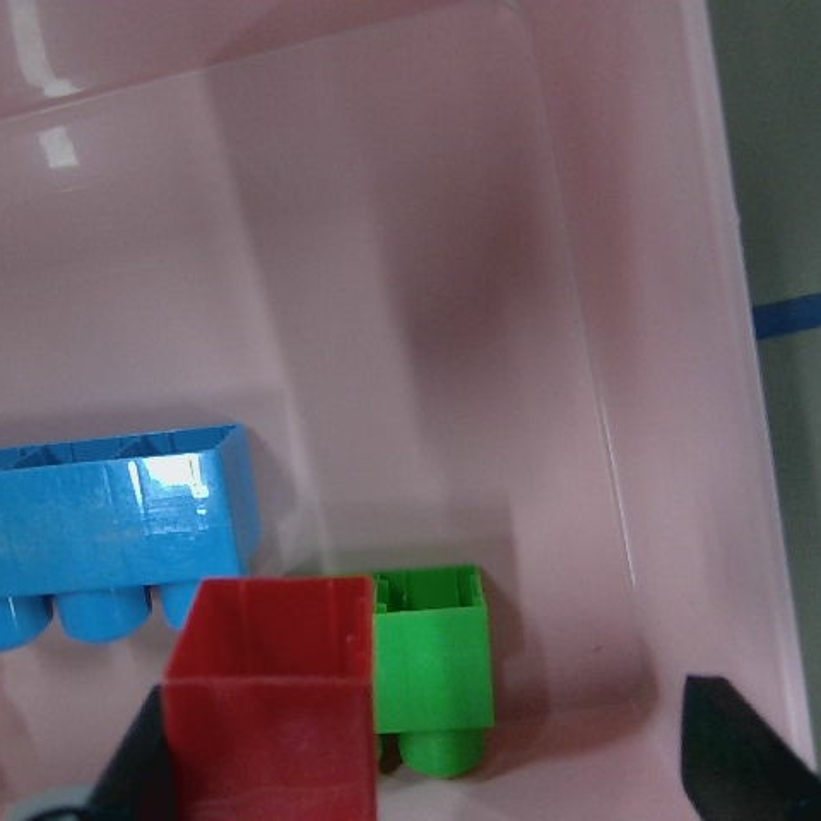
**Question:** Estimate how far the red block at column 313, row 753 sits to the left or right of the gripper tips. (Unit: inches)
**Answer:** 0.9 in left

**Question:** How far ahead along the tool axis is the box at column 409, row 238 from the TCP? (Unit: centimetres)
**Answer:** 8.8 cm

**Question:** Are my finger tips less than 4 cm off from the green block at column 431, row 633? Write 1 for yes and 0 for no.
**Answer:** 0

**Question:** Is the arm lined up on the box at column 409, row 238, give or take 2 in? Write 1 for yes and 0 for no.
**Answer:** 0

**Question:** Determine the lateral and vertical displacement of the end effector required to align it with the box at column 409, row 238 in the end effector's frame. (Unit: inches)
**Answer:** 0.1 in left, 3.9 in up

